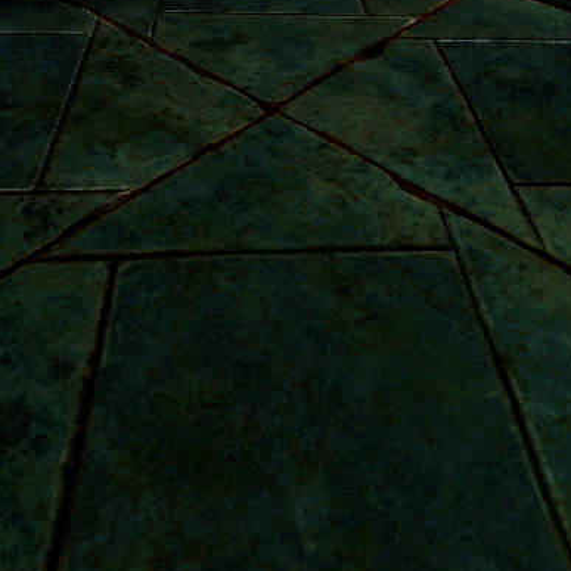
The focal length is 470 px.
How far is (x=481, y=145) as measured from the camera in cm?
393

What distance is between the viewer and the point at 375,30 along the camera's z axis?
5174mm

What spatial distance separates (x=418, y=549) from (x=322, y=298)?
58.1 inches

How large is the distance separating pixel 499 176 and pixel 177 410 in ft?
9.84

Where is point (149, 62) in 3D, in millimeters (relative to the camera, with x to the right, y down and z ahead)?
(-1322, -2217, 4779)

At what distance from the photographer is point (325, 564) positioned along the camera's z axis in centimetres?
217

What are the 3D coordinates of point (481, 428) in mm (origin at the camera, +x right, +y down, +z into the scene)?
(1075, 777, 2496)

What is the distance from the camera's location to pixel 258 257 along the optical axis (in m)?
3.26

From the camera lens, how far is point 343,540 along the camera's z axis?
7.30 feet

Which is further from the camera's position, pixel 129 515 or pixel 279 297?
pixel 279 297

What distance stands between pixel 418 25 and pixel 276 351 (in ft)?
14.6

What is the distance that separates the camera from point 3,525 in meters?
2.35

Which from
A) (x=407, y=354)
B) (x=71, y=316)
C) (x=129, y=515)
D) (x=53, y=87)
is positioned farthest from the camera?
(x=53, y=87)

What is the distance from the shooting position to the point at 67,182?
375 cm

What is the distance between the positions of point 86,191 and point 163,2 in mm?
3209

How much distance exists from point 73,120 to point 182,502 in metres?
3.35

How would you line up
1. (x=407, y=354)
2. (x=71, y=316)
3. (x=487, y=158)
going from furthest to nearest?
(x=487, y=158) → (x=71, y=316) → (x=407, y=354)

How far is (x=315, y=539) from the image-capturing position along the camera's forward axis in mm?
2235

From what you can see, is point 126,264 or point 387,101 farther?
point 387,101

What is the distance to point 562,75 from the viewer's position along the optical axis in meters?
4.58

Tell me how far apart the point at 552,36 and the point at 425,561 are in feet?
18.5

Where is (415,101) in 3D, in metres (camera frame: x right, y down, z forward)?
(1.25, -1.76, 4.34)
